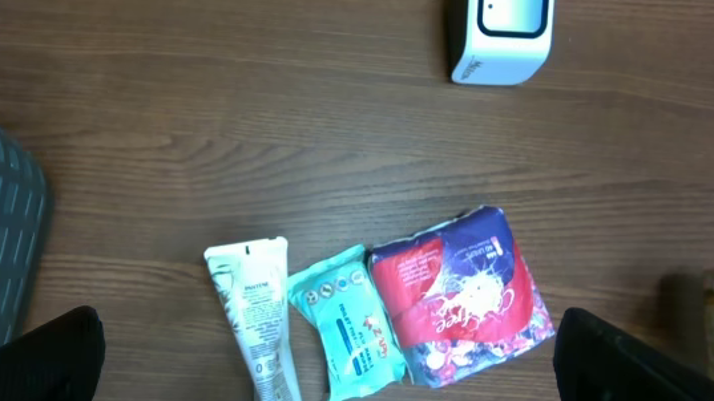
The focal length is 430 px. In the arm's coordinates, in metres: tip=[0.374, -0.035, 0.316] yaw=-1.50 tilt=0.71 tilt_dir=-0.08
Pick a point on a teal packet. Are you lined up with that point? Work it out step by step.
Teal packet: at (334, 295)
Going straight down, the gripper lands at: (278, 297)
Gap right in the image ≈ 0.049 m
Gap up in the image ≈ 0.002 m
Image right, in the arm's axes = (cos(yaw), sin(yaw)) = (cos(-1.50), sin(-1.50)) = (0.071, -0.997)
Image up, in the arm's axes = (-sin(yaw), cos(yaw)) = (0.997, 0.071)
Move = gap right × image right + gap up × image up = 0.049 × (0.071, -0.997) + 0.002 × (0.997, 0.071) = (0.005, -0.049) m
Target = tip + move = (0.374, -0.035) + (0.005, -0.049) = (0.379, -0.084) m
Length of the move = √(0.005² + (-0.049)²) = 0.049 m
Lined up (within 0.02 m)? 0.049 ≥ 0.02, so no
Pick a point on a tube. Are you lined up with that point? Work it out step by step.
Tube: at (247, 264)
Going straight down, the gripper lands at: (278, 297)
Gap right in the image ≈ -0.027 m
Gap up in the image ≈ 0.026 m
Image right, in the arm's axes = (cos(yaw), sin(yaw)) = (cos(-1.50), sin(-1.50)) = (0.071, -0.997)
Image up, in the arm's axes = (-sin(yaw), cos(yaw)) = (0.997, 0.071)
Move = gap right × image right + gap up × image up = -0.027 × (0.071, -0.997) + 0.026 × (0.997, 0.071) = (0.024, 0.029) m
Target = tip + move = (0.374, -0.035) + (0.024, 0.029) = (0.398, -0.006) m
Length of the move = √(0.024² + 0.029²) = 0.038 m
Lined up (within 0.02 m)? 0.038 ≥ 0.02, so no
